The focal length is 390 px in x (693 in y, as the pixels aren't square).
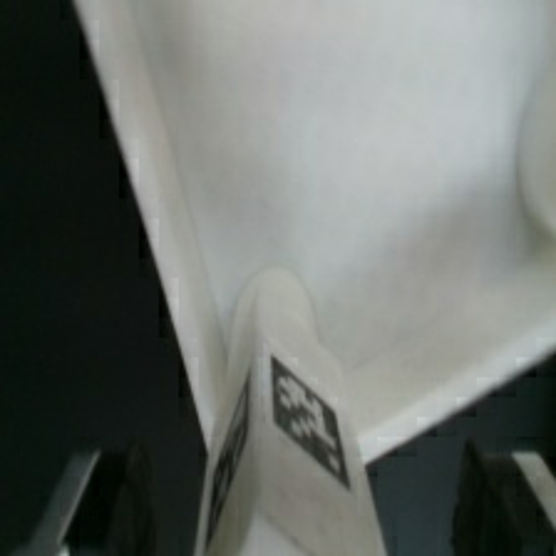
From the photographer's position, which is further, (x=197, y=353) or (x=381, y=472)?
(x=381, y=472)

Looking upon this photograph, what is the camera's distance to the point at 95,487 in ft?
0.247

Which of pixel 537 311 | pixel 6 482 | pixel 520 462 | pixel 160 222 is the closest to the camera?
pixel 520 462

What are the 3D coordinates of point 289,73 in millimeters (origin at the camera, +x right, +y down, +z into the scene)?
(3, -40, 140)

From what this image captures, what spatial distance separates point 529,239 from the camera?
0.152 meters

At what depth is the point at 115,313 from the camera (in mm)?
152

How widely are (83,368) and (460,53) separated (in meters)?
0.157

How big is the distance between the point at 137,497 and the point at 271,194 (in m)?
0.081

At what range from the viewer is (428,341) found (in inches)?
5.85

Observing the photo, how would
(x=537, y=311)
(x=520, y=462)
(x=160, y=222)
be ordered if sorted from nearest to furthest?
(x=520, y=462) → (x=160, y=222) → (x=537, y=311)

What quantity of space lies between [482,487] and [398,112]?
0.283ft

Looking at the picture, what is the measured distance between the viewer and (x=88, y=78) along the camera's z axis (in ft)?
0.445

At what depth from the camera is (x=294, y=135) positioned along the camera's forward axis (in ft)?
0.470

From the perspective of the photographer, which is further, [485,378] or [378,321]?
[378,321]

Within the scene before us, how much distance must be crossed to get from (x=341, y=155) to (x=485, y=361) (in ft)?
0.206

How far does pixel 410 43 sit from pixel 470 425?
9.4 cm

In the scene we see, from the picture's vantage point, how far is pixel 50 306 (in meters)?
0.150

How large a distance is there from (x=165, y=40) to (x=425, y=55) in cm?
9.2

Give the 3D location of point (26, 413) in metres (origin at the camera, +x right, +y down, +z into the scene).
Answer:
(-0.102, 0.031, 0.157)

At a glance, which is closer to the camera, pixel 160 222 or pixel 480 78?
pixel 160 222

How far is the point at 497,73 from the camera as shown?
142 millimetres

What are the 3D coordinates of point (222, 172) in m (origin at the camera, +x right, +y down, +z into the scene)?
(-0.022, -0.021, 0.144)

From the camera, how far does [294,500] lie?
0.071 m
